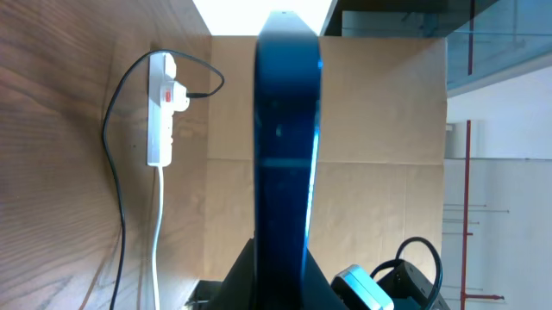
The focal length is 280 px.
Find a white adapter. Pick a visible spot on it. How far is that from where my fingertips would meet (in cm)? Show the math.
Where the fingertips would meet: at (275, 254), depth ≈ 9.5 cm
White adapter: at (167, 98), depth ≈ 47.2 cm
Forward = object depth - fingertip depth = 47.2 - 9.5 = 37.7 cm
Right of the fingertips ≈ -18.5 cm
Down from the fingertips ≈ -13.0 cm
Total distance = sqrt(forward^2 + right^2 + down^2) = sqrt(37.7^2 + (-18.5)^2 + (-13.0)^2) = 44.0 cm
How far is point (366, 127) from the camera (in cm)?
89.3
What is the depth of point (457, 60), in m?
2.80
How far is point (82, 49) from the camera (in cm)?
32.2
